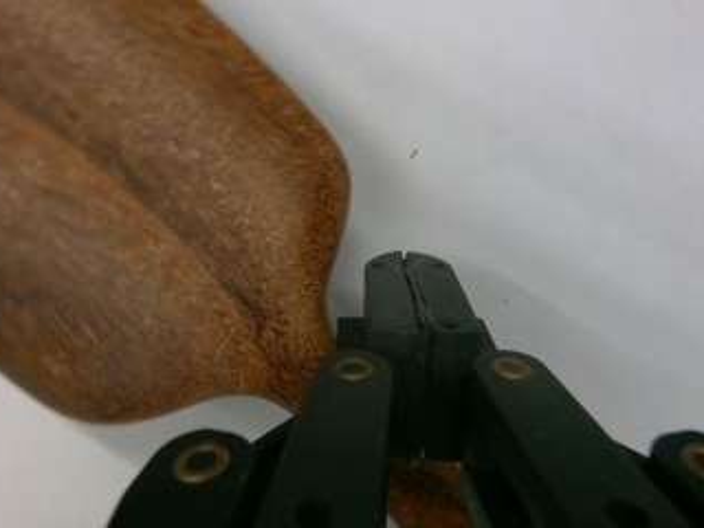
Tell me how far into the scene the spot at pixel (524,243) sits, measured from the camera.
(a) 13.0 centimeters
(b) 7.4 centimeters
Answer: (a) 13.0 centimeters
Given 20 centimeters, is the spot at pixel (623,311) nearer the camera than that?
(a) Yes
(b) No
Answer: (a) Yes
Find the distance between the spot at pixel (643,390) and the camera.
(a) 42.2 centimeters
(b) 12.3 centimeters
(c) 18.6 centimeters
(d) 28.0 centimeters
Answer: (b) 12.3 centimeters
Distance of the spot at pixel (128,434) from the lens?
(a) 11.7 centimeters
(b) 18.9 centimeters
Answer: (a) 11.7 centimeters
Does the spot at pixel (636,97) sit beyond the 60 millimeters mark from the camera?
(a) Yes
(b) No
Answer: (a) Yes
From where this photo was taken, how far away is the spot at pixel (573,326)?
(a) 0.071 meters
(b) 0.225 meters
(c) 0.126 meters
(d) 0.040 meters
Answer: (c) 0.126 meters
